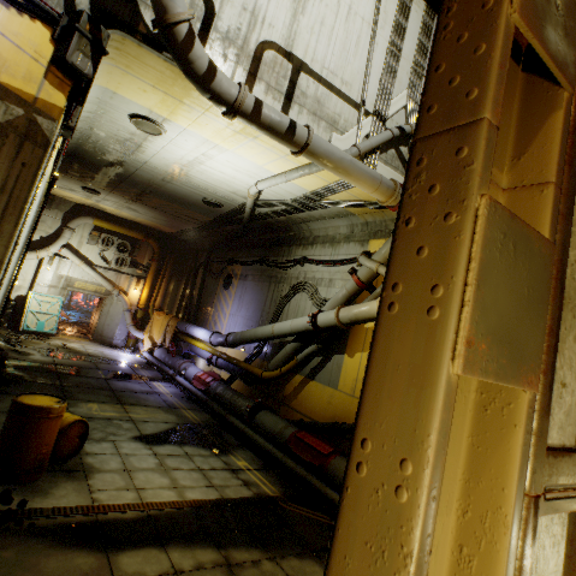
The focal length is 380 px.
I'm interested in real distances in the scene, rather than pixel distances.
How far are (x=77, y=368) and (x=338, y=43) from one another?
14119mm

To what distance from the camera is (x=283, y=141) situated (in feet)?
22.7

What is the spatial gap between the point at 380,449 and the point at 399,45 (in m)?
10.4

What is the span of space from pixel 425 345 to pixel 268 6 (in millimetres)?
8281

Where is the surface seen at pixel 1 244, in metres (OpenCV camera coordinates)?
(-3.77, -0.60, 5.19)

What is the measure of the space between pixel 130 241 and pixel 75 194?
4432 millimetres

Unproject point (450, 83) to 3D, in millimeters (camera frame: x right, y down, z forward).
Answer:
(504, -636, 1126)

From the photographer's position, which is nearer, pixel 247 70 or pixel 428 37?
pixel 247 70

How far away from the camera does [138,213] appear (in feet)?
65.7

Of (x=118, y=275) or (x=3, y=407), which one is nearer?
(x=3, y=407)

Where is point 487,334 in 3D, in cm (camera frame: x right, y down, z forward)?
(52, 12, 100)

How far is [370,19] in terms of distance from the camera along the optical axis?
8.50 m

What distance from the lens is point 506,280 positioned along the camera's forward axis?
1.05 meters

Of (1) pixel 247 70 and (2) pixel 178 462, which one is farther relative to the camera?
(2) pixel 178 462

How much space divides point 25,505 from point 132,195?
13.0 metres

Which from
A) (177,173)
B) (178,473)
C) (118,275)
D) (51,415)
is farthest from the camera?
(118,275)

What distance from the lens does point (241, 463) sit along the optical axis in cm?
951

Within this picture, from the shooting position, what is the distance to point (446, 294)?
971 millimetres

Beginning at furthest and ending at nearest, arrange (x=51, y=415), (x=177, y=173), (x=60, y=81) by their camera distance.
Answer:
(x=177, y=173) → (x=51, y=415) → (x=60, y=81)

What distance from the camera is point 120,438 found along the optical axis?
9294mm

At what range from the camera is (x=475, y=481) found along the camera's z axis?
4.04ft

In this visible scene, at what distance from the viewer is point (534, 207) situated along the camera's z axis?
4.13 ft

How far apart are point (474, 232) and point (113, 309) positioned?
24.2 m
